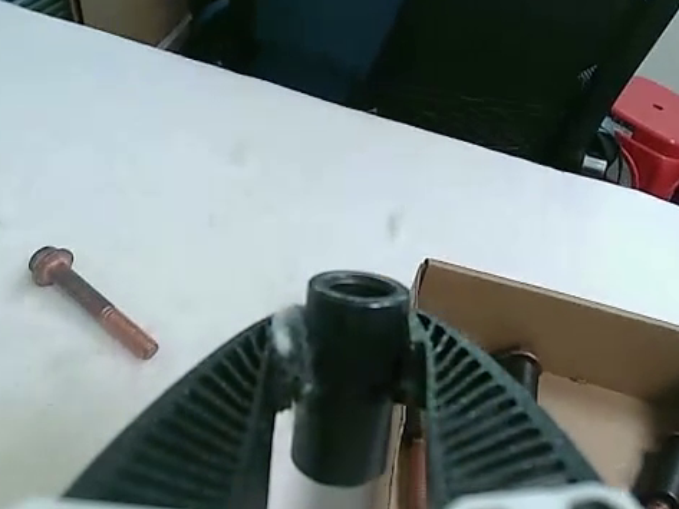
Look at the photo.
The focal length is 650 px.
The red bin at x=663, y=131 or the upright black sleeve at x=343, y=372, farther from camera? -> the red bin
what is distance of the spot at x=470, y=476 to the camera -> around 8.6 cm
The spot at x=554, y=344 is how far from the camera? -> around 32.5 cm
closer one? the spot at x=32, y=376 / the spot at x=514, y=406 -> the spot at x=514, y=406
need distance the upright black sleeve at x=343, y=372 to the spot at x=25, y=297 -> around 25.4 cm
